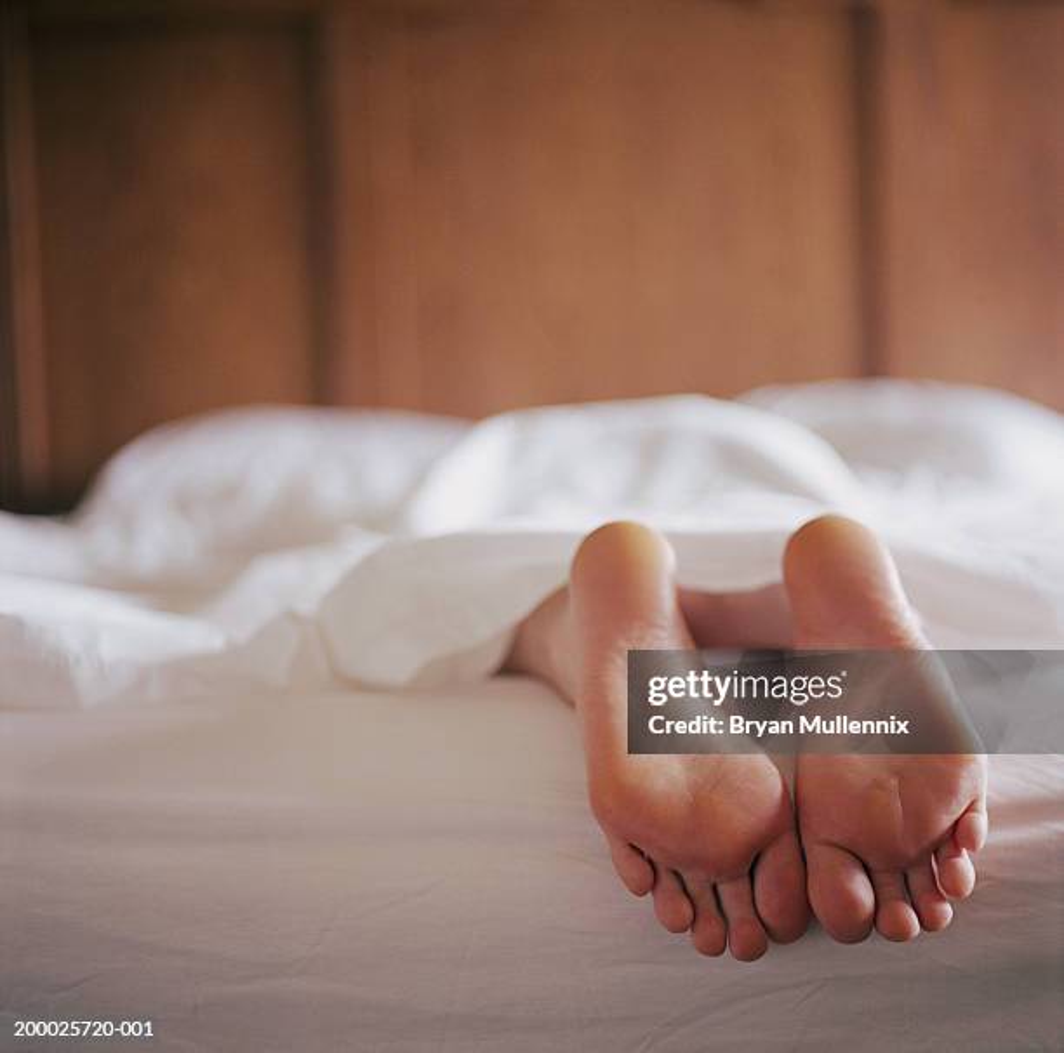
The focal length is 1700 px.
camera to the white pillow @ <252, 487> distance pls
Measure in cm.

243.9 cm.

